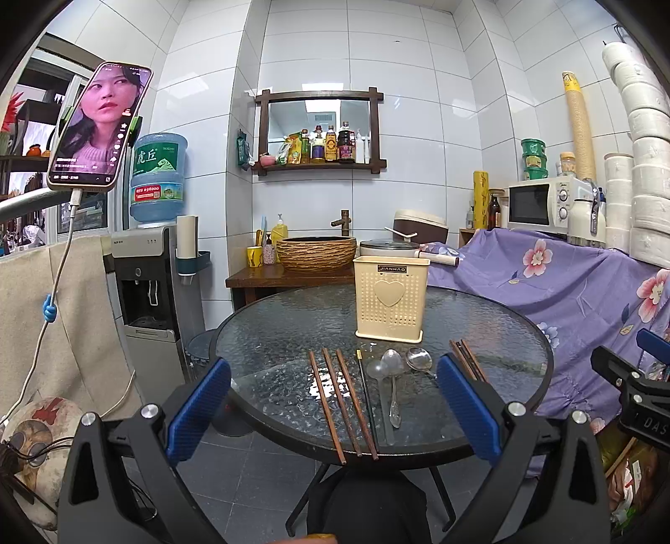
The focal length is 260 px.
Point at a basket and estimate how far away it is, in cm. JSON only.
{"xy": [316, 251], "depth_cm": 108.9}
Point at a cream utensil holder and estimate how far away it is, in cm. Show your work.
Location: (390, 298)
Edges: (356, 297), (424, 301)
Span in the image = √((424 - 356)² + (301 - 297)²) = 68 px
Real span ≈ 13.2 cm
Depth = focal length × real span / span in the image = 260 × 13.2 / 68 = 50.5 cm
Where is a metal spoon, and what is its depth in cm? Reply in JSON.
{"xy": [392, 383], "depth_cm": 35.5}
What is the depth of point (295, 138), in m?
1.292
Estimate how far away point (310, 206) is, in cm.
146.9
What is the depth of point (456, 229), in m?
1.518
